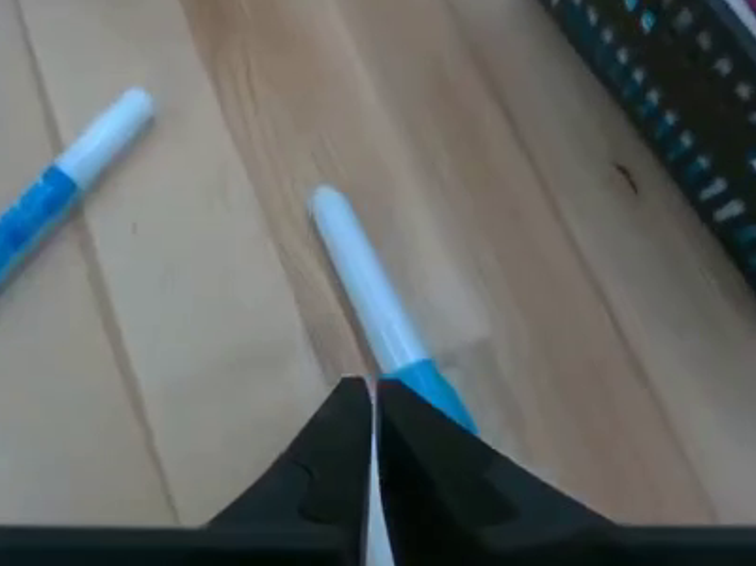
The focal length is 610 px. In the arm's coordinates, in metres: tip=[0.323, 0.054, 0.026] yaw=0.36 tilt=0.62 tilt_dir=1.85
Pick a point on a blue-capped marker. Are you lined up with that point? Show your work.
Blue-capped marker: at (406, 363)
Where the gripper would land if it went straight down: (344, 413)
Error right in the image ≈ 0.014 m
Error up in the image ≈ 0.011 m
Image right, in the arm's axes = (cos(yaw), sin(yaw)) = (cos(0.36), sin(0.36)) = (0.936, 0.352)
Image up, in the arm's axes = (-sin(yaw), cos(yaw)) = (-0.352, 0.936)
Move = error right × image right + error up × image up = 0.014 × (0.936, 0.352) + 0.011 × (-0.352, 0.936) = (0.009, 0.015) m
New position = tip + move = (0.323, 0.054) + (0.009, 0.015) = (0.332, 0.069) m
Distance to move = √(0.009² + 0.015²) = 0.017 m
Lined up (within 0.02 m)? 0.017 < 0.02, so yes
